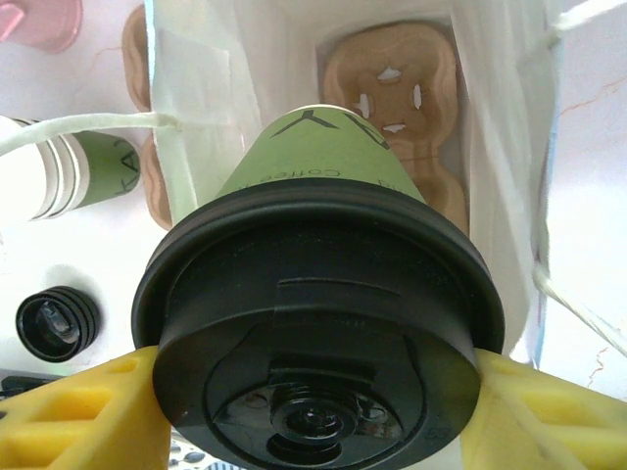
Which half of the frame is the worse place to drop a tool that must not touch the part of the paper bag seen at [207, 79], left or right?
Left
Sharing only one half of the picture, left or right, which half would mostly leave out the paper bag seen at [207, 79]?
Right
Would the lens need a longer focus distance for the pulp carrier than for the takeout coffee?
Yes
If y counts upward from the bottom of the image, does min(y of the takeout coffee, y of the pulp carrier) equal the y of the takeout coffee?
Yes
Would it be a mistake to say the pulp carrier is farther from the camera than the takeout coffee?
No
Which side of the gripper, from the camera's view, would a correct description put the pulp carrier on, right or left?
Right
